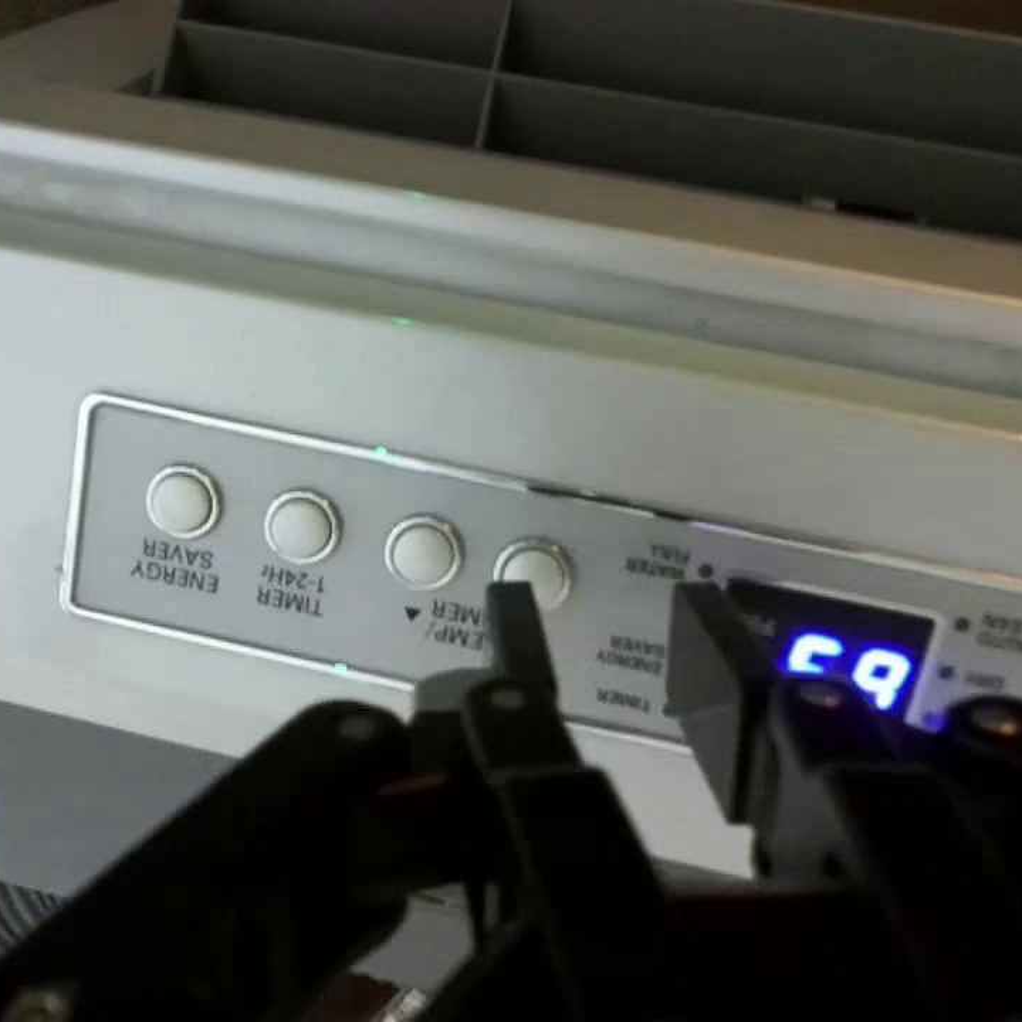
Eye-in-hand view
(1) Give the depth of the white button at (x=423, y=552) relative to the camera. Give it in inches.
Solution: 8.3
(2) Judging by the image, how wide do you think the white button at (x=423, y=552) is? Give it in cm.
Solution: 1.5
